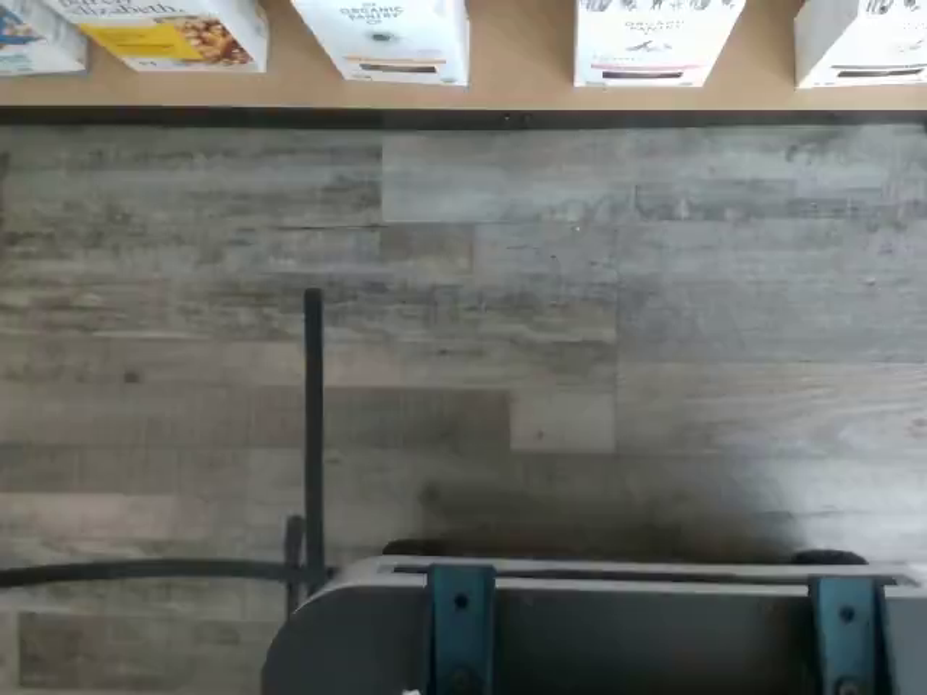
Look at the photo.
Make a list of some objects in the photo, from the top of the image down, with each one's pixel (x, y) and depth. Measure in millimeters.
white cardboard box: [148, 35]; 762 mm
white cardboard box: [387, 41]; 736 mm
white cardboard box: [617, 42]; 703 mm
white cardboard box: [837, 42]; 693 mm

